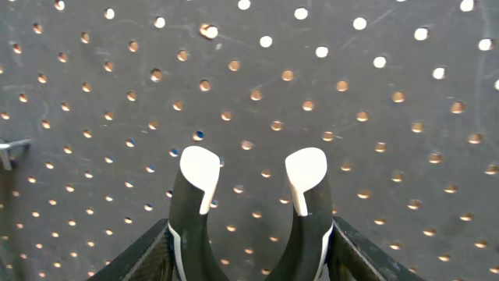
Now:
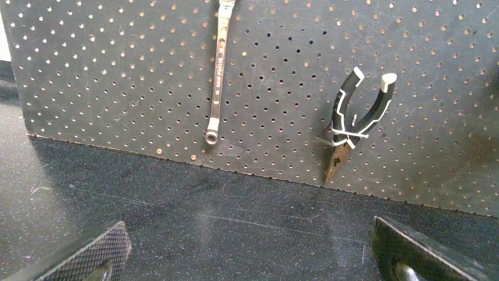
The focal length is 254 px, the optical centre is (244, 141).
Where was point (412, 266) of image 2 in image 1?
on the gripper
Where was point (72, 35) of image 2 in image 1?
out of view
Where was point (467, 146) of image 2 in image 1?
out of view
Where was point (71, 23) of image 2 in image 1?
out of view
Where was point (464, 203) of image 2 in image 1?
out of view
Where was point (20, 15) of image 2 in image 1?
out of view
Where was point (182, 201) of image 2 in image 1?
out of view
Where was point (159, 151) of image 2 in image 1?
out of view
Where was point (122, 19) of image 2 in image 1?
out of view
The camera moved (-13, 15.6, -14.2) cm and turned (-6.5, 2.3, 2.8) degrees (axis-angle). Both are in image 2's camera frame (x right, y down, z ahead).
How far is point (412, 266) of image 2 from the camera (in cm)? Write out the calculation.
Same point in image 1: it moves with the camera, so can't triangulate
Depth ≈ 7.5 cm
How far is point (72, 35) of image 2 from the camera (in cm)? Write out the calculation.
Same point in image 1: out of view, so can't triangulate
Depth ≈ 31.8 cm
